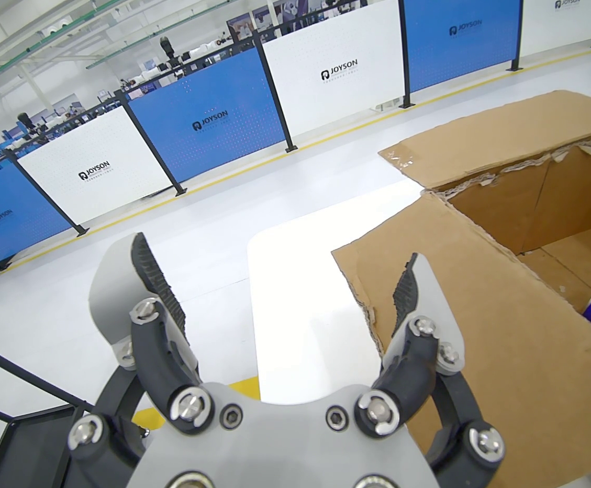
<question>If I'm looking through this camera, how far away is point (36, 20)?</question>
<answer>Approx. 14.5 ft.</answer>
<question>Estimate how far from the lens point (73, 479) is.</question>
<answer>Approx. 2.6 ft.</answer>
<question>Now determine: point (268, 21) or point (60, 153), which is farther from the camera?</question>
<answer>Point (268, 21).</answer>
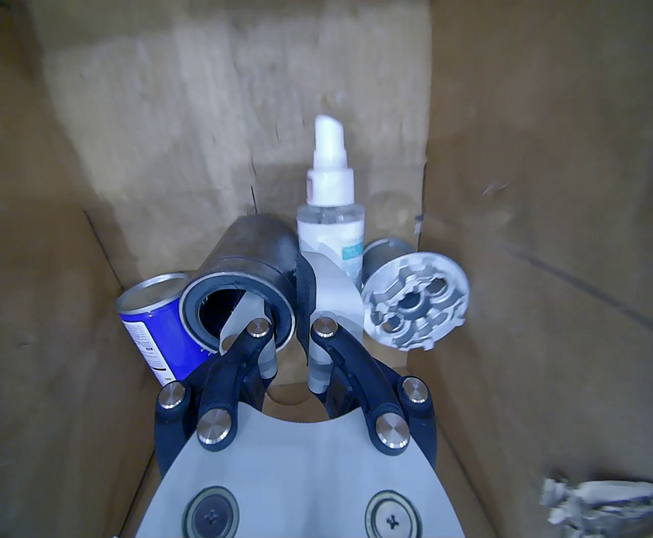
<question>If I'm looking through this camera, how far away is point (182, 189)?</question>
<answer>Approx. 0.5 ft.</answer>
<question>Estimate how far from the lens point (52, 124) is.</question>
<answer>Approx. 0.4 ft.</answer>
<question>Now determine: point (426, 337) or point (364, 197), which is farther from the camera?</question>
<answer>Point (364, 197).</answer>
